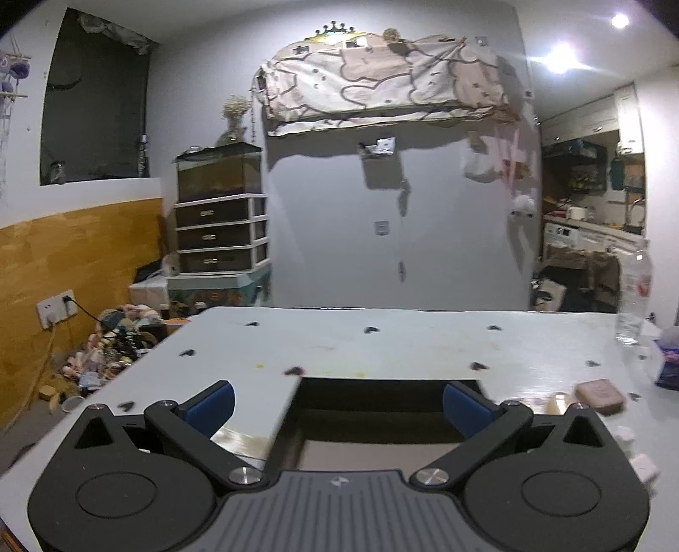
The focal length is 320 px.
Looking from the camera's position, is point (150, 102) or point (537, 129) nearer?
point (537, 129)

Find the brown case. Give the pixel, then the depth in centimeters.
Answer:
(599, 392), 32.9 centimeters

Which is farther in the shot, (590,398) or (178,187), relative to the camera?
(178,187)

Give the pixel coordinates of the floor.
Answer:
(28,433)

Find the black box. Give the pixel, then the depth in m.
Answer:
(373, 408), 0.338 m

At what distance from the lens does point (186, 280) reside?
108.3cm

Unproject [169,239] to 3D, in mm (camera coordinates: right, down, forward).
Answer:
(-823, -342, 1358)

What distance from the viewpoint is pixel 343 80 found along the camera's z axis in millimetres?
1000

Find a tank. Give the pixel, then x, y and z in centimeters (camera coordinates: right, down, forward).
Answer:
[219, 176], at (-44.8, -50.0, 105.1)

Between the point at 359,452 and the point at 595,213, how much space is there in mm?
3358

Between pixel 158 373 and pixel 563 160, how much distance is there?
147.02 inches

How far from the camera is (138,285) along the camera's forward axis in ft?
3.649

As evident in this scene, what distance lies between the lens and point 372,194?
118.0 cm

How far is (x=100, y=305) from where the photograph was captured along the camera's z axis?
3.142 ft

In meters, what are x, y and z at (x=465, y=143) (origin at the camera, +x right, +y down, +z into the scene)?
(0.489, -0.646, 1.040)

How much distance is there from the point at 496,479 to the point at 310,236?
1278 millimetres

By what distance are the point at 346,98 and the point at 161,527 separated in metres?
1.292

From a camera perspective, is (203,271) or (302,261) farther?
(302,261)

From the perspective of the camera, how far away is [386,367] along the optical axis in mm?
484

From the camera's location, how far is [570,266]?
1033mm

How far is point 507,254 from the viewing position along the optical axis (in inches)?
45.85
